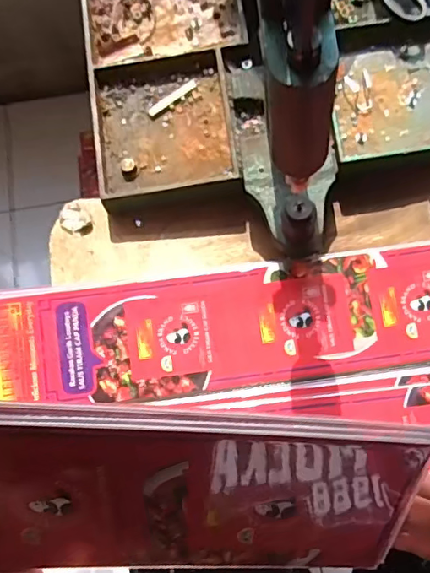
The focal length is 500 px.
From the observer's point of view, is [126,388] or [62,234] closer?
[126,388]

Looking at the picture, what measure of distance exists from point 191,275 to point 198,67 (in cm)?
21.7

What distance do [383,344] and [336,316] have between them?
0.164ft

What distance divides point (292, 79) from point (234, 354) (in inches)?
8.73

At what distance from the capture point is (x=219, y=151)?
54.1cm

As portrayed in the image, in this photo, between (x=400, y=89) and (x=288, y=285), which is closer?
(x=288, y=285)

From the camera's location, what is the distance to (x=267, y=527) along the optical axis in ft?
0.80

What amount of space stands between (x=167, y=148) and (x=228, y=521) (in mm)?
400

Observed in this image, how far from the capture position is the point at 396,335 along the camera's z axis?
441mm

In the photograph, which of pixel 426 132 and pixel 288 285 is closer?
pixel 288 285

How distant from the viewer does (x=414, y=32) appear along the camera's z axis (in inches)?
22.21

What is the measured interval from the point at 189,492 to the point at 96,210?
0.37 meters

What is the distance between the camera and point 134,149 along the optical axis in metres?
0.56

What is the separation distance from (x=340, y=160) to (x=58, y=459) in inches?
15.46

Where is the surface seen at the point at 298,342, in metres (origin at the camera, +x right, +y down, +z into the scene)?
(0.076, 0.054, 0.449)

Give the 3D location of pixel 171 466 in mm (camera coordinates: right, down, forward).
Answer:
(-20, 84, 222)

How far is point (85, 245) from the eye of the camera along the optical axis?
1.741 ft

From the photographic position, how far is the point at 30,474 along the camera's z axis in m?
0.23

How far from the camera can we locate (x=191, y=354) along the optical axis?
456 millimetres

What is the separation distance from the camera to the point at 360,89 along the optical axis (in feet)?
1.78

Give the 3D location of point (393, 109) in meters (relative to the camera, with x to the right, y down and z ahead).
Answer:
(0.178, -0.162, 0.535)
